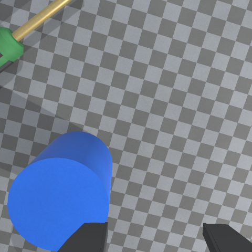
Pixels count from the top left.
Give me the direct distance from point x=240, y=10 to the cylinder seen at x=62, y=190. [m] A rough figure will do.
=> 0.15
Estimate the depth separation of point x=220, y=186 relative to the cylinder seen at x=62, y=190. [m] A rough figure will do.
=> 0.06
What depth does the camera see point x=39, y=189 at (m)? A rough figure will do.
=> 0.12
